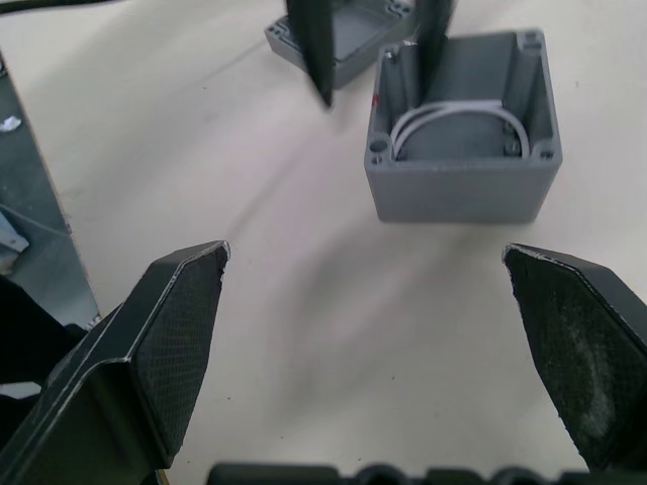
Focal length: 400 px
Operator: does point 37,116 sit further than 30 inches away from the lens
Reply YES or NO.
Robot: NO.
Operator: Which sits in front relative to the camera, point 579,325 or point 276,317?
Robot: That's point 579,325.
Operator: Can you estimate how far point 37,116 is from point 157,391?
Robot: The distance is about 13 inches.
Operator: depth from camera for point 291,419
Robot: Depth: 6 inches.
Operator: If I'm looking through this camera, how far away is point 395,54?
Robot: That's 7 inches.
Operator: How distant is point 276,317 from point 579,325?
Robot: Straight line: 5 inches.
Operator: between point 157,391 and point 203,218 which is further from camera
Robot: Point 203,218 is more distant.
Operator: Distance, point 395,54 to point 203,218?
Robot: I'd say 5 inches.
